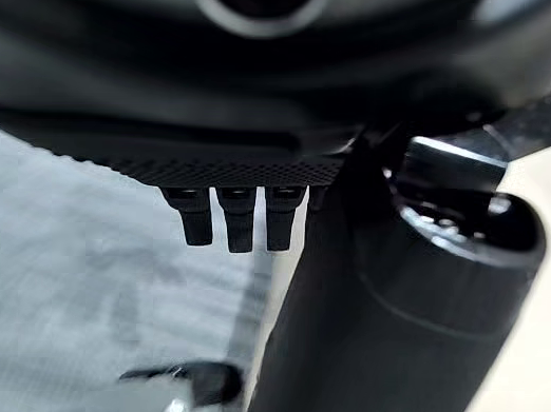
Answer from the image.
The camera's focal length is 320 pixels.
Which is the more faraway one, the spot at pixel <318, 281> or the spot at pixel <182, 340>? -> the spot at pixel <182, 340>
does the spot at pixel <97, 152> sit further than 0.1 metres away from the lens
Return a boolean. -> false
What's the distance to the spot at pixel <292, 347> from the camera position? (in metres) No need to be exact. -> 0.08 metres
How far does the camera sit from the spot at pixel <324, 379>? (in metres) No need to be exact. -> 0.07 metres
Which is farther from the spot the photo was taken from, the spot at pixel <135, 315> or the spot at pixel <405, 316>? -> the spot at pixel <135, 315>
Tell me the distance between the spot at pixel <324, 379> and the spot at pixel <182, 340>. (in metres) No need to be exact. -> 0.57 metres
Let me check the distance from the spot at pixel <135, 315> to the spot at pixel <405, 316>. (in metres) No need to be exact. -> 0.61 metres
